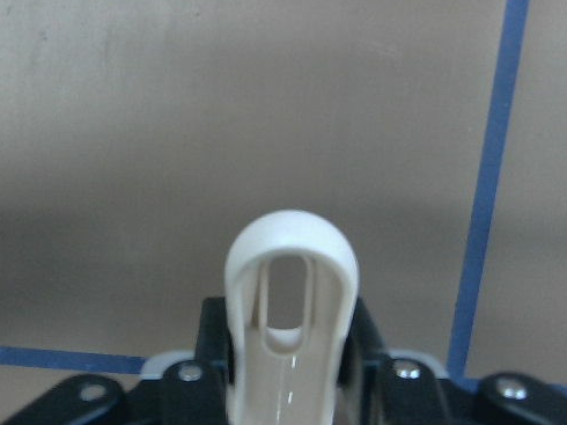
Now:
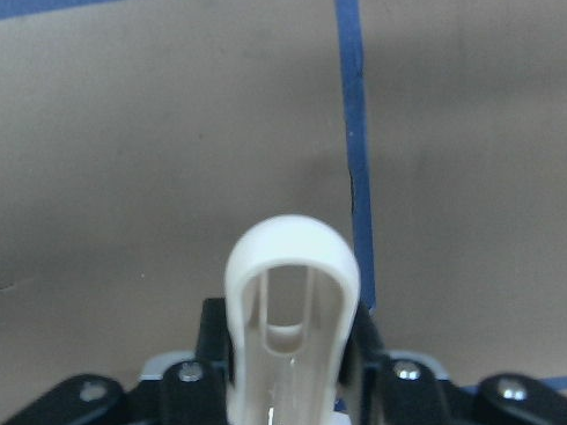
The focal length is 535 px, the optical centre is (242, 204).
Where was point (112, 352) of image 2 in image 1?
out of view
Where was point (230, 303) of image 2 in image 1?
moved
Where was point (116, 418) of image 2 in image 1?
on the gripper
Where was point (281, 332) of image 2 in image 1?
moved
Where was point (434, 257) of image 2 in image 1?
[59, 181]
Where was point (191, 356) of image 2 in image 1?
on the gripper
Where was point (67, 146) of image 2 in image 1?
out of view
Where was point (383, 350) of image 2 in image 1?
on the gripper
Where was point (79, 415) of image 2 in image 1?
on the gripper
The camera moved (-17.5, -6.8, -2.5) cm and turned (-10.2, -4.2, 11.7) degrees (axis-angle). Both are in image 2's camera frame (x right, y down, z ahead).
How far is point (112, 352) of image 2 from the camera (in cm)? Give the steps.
Same point in image 1: out of view, so can't triangulate
Depth ≈ 30.6 cm
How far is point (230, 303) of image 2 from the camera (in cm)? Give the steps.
Same point in image 1: it moved, so can't triangulate
Depth ≈ 13.3 cm
